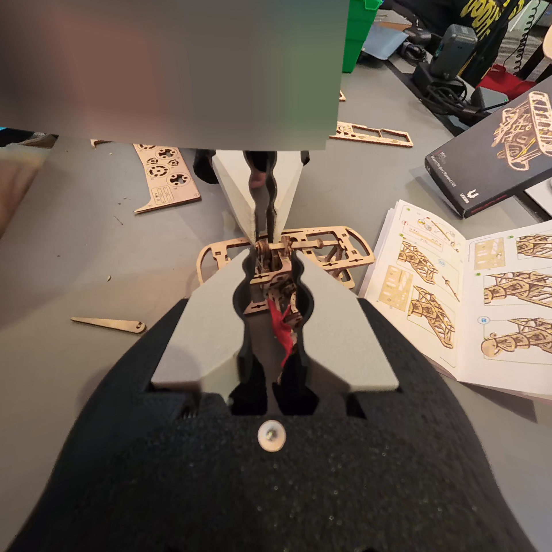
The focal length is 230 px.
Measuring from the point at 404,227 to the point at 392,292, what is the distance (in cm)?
8.3

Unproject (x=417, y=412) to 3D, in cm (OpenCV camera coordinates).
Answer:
(3.5, 3.4, 5.7)

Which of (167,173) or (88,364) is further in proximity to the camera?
(167,173)

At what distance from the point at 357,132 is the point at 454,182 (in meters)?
0.167

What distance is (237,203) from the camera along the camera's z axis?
15.6cm

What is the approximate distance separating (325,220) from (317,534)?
24.6 cm

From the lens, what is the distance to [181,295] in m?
0.191

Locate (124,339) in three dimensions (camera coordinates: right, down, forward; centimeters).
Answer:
(-11.0, 4.6, 16.9)

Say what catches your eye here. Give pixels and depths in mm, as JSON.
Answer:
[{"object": "loose wooden pick", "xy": [110, 324], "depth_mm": 169}, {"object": "open instruction booklet", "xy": [463, 283], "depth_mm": 226}, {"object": "black box", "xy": [492, 149], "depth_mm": 258}]

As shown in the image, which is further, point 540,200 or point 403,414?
point 540,200

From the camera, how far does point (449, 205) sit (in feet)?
0.969

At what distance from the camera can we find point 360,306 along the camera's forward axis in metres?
0.090

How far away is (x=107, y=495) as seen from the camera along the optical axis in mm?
42

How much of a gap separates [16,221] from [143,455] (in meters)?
0.278

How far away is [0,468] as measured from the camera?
127 millimetres

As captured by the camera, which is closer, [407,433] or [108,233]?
[407,433]

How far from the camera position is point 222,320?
0.084 metres

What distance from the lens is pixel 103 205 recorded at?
0.231m
